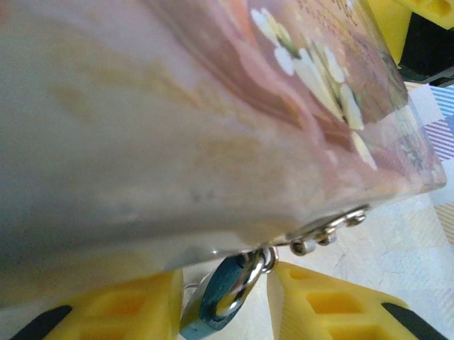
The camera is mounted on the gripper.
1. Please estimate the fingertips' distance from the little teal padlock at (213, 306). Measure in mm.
10 millimetres
